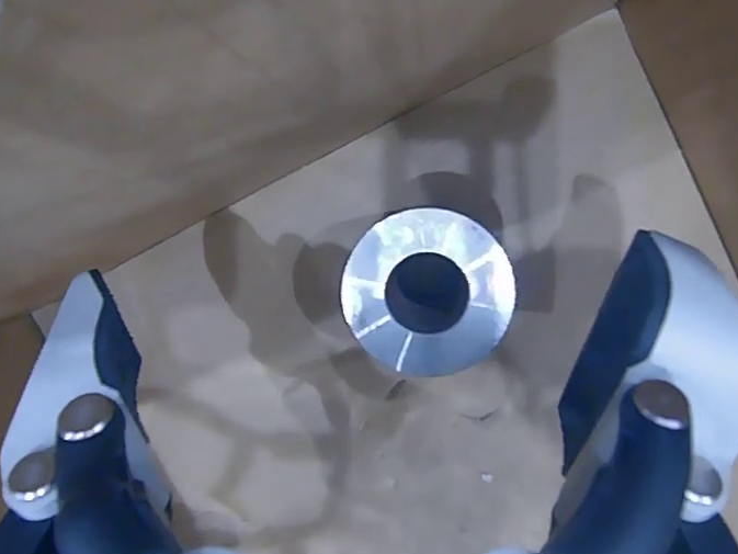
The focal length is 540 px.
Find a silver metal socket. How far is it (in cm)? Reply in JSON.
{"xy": [489, 287], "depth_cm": 12.4}
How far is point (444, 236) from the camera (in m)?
0.127
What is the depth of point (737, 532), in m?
0.173
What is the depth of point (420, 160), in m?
0.174
